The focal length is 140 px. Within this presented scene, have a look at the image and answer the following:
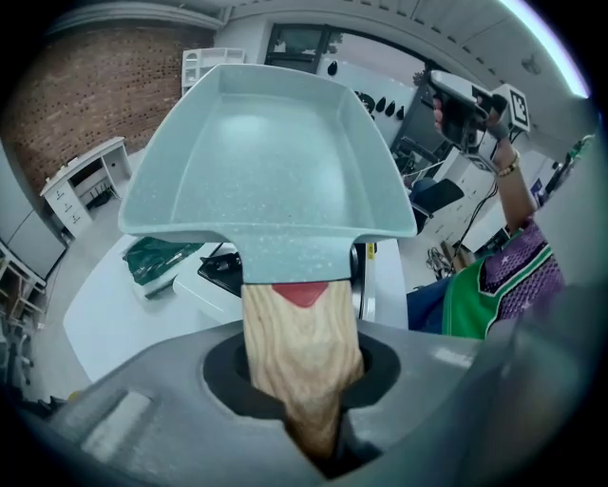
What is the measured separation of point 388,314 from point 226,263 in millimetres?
324

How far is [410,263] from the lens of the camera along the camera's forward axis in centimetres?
146.5

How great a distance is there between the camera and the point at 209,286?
0.155 metres

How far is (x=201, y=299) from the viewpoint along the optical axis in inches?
5.61

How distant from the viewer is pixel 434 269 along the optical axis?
1442 millimetres

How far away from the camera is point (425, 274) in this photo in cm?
141.3

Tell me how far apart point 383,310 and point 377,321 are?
0.096 ft

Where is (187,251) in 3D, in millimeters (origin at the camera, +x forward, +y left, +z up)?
(227, 214, -20)

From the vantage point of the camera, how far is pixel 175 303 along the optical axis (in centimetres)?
18.6

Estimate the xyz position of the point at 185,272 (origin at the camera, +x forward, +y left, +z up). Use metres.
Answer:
(0.154, 0.151, -0.041)

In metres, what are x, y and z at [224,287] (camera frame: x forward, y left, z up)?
(0.161, 0.096, -0.058)

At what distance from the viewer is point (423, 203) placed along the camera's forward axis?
4.338 feet

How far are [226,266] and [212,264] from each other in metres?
0.019

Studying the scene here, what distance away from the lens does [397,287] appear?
1.024 feet

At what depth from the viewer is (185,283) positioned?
0.478 ft
